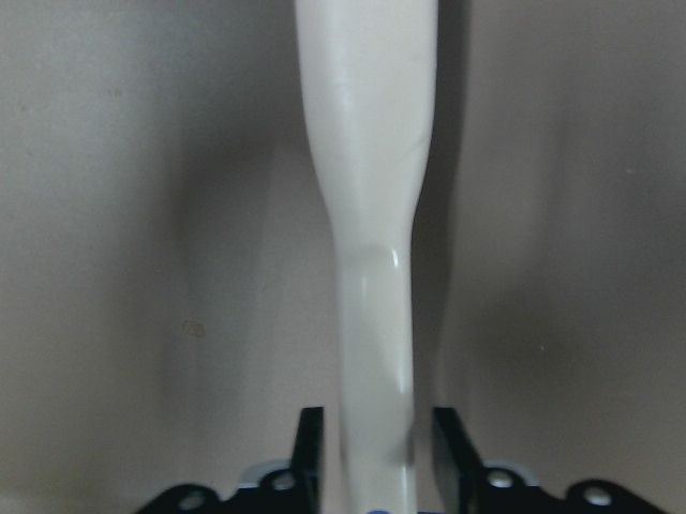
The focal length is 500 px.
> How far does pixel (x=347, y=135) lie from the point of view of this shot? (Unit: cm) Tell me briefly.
Close to 14.1 cm.
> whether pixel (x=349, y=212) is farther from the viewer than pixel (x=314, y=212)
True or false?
False
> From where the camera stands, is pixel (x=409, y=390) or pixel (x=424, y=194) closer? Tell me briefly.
pixel (x=409, y=390)
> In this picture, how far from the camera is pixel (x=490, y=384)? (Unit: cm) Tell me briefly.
Looks like 20.3 cm.
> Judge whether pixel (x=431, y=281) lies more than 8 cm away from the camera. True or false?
True
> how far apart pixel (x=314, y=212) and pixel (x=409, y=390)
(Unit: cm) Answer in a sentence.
I get 7.2 cm.
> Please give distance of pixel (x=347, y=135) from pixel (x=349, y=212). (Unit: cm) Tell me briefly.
Best guess: 2.2 cm.
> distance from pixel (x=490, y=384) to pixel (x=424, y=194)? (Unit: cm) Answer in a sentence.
They're about 8.3 cm apart.
